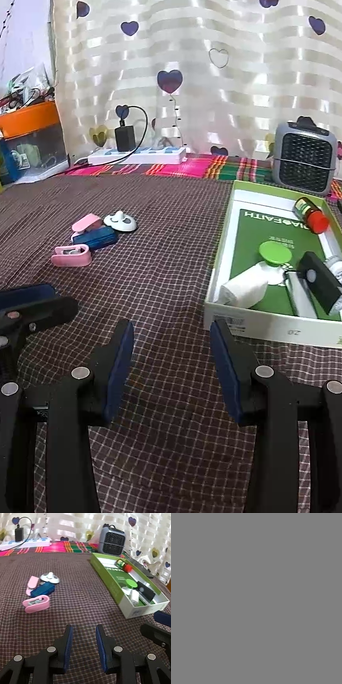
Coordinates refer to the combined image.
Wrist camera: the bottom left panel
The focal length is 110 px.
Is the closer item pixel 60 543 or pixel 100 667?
pixel 100 667

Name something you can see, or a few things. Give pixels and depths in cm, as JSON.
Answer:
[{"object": "green-and-white box", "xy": [130, 610], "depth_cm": 19.4}, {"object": "white round knob", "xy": [50, 576], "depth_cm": 22.9}, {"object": "blue flat case", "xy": [42, 589], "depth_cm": 20.4}]

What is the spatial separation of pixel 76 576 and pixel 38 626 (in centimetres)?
16.6

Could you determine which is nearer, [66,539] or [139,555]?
[66,539]

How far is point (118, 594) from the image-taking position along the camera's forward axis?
228 millimetres

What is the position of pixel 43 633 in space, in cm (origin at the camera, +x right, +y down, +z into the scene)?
(-6.5, 5.3, 15.8)

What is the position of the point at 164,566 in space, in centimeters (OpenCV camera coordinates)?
(64.7, -26.1, 71.6)

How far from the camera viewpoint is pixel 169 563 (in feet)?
2.23

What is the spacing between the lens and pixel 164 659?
0.482 ft

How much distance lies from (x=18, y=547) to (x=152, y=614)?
549mm

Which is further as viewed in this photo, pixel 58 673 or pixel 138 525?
pixel 138 525

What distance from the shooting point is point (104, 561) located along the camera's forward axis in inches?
14.74

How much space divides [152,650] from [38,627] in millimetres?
202

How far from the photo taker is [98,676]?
122 mm

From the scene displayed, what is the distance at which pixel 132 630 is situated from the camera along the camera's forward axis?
0.626ft

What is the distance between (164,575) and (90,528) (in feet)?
2.35

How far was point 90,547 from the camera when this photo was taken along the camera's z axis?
20.26 inches

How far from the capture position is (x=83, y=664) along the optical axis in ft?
0.43
